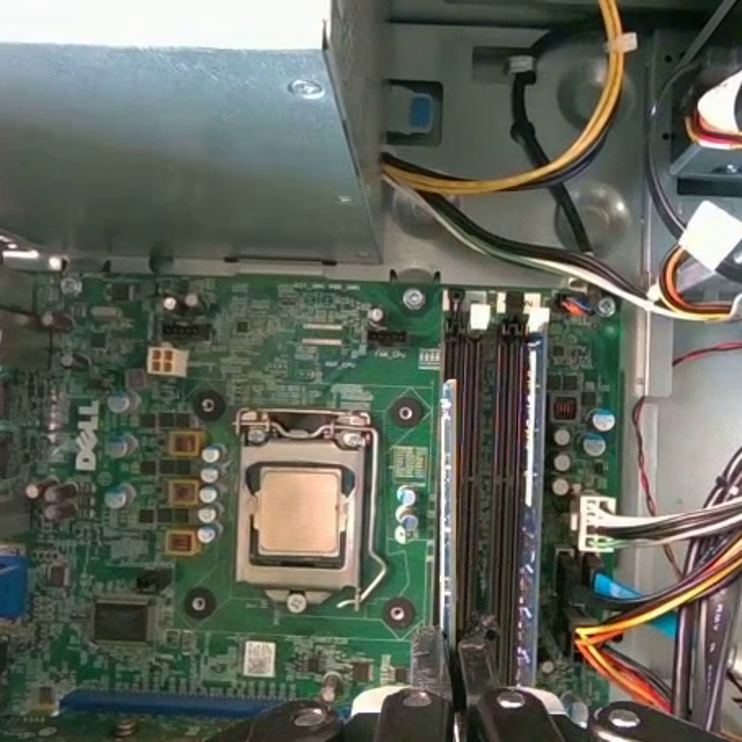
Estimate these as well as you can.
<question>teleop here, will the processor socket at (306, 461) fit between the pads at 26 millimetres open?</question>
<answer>No</answer>
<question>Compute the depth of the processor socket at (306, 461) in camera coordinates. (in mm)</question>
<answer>Around 241 millimetres</answer>
